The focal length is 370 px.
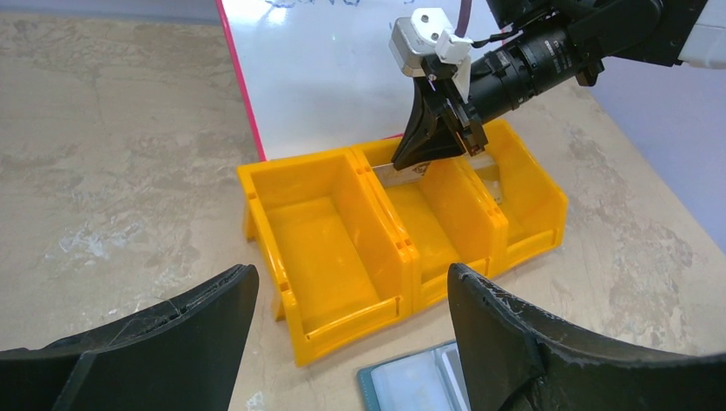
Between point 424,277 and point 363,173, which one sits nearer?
point 363,173

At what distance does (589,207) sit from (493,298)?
57.3 centimetres

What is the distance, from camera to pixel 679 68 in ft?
2.14

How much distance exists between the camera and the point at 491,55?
0.32 metres

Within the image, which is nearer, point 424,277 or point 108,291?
point 108,291

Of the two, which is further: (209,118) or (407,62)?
(209,118)

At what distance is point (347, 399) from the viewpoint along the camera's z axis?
1.100 ft

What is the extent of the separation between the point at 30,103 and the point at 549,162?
70.0 centimetres

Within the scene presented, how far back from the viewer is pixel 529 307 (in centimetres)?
9.6

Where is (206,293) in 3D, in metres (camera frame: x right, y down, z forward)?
(-0.044, 0.025, 0.106)

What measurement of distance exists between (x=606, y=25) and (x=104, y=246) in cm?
45.9

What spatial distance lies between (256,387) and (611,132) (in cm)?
76.9

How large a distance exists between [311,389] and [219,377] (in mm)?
250

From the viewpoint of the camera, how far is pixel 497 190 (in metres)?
0.52

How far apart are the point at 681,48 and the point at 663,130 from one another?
557mm

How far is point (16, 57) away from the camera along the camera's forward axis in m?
0.44

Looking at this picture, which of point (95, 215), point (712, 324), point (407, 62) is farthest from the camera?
point (712, 324)

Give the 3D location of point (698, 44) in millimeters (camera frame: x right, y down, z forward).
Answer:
(226, -108, 246)

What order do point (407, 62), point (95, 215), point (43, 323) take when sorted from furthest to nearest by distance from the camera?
point (95, 215)
point (43, 323)
point (407, 62)

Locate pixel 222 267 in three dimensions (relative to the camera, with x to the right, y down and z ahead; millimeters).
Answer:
(-138, 61, 368)

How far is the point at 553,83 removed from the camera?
0.33m

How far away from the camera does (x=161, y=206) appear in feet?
1.27

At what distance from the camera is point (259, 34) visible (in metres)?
0.38
